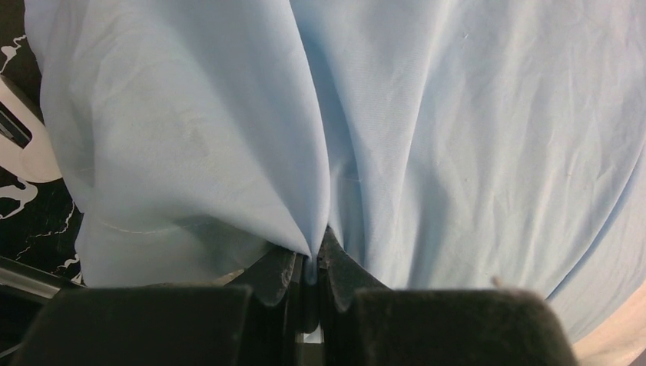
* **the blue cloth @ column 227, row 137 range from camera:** 12cm
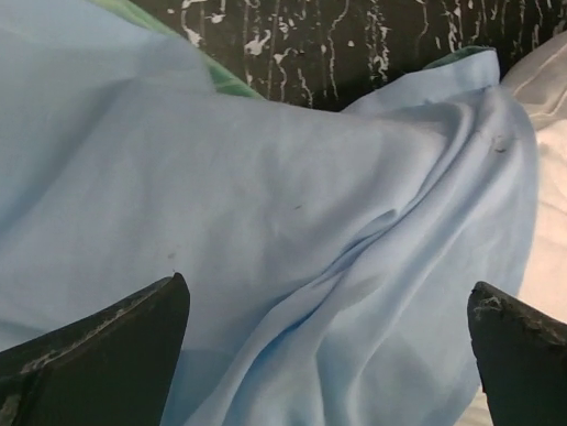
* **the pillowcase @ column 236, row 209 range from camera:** 22cm
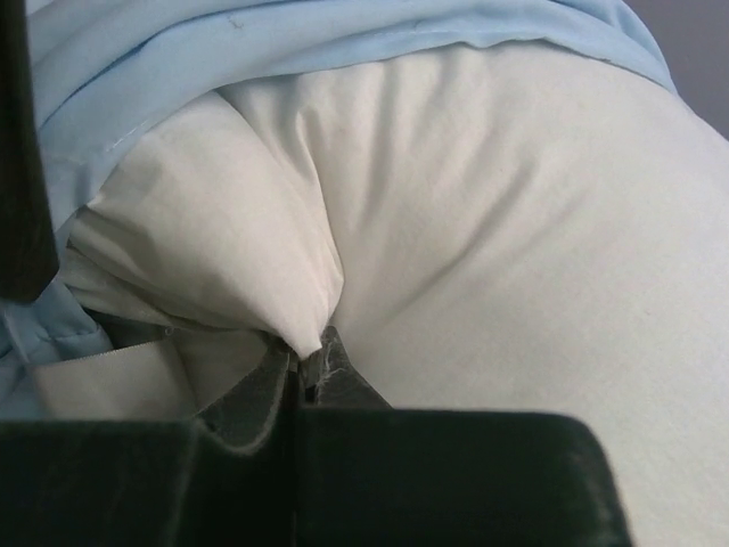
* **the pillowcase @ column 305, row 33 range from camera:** 16cm
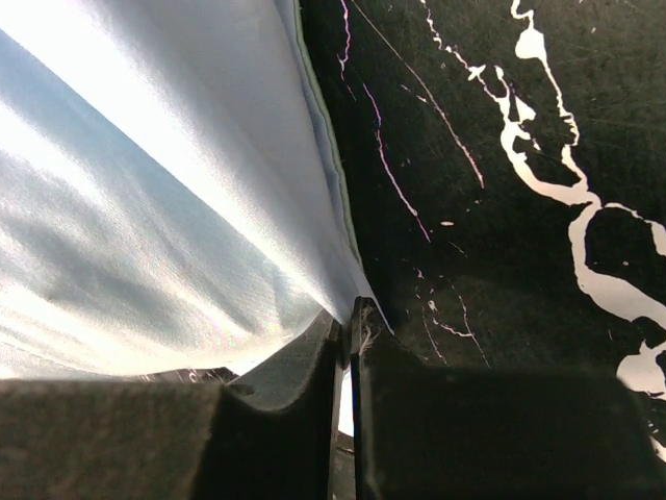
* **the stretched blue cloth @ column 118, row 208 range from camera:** 17cm
